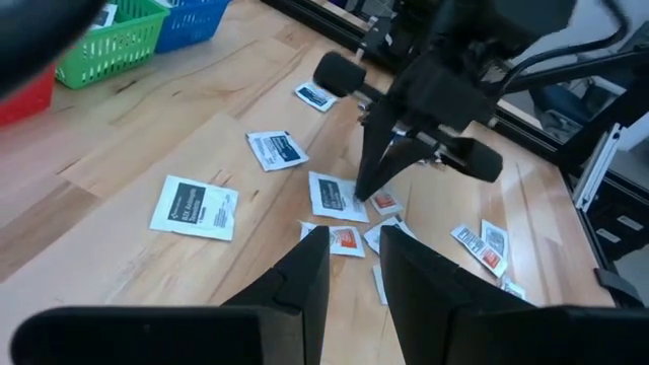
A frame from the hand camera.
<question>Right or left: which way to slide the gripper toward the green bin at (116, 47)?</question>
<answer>Left</answer>
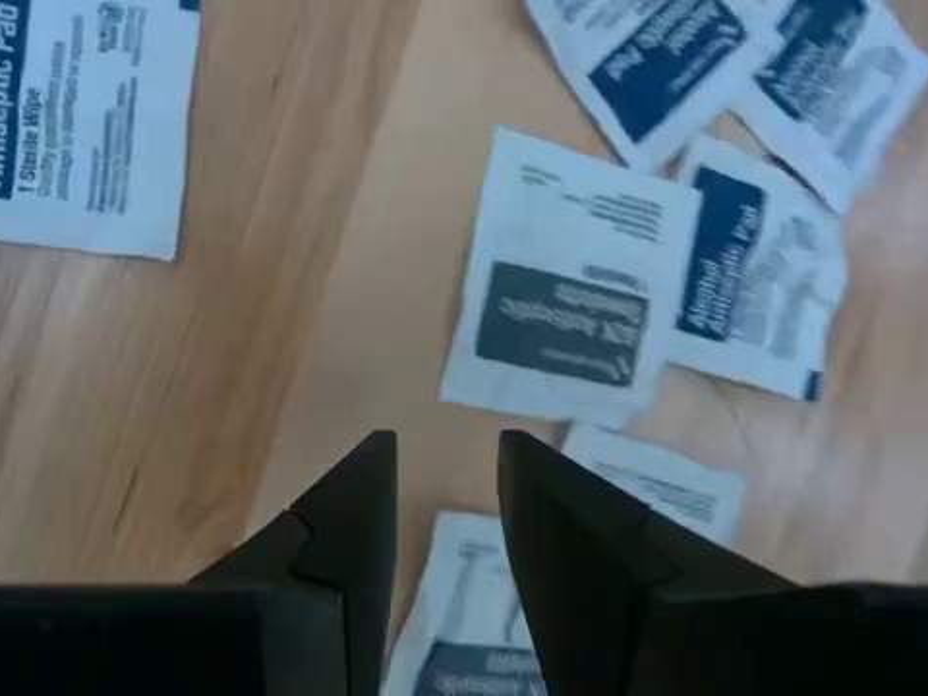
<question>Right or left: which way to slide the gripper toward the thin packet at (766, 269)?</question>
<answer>Right</answer>
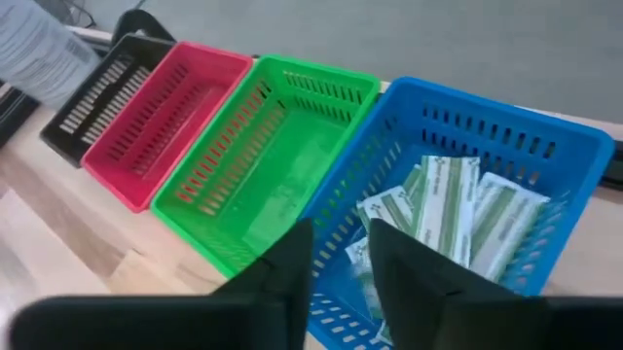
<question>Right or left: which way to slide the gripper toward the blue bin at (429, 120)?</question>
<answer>Right</answer>
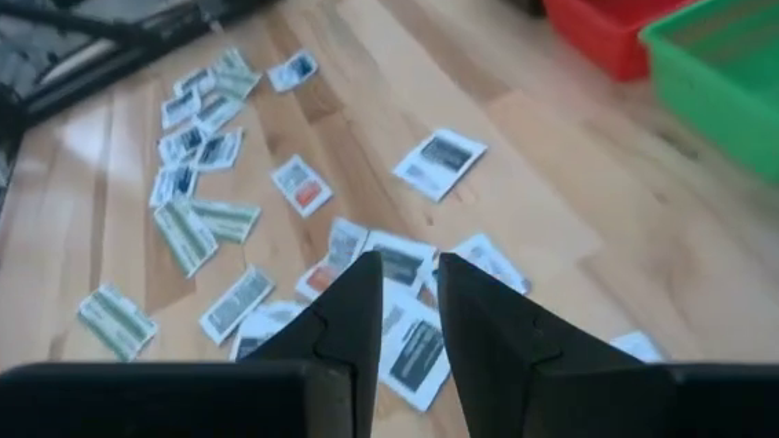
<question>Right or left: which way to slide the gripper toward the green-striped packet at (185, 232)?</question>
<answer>Left</answer>
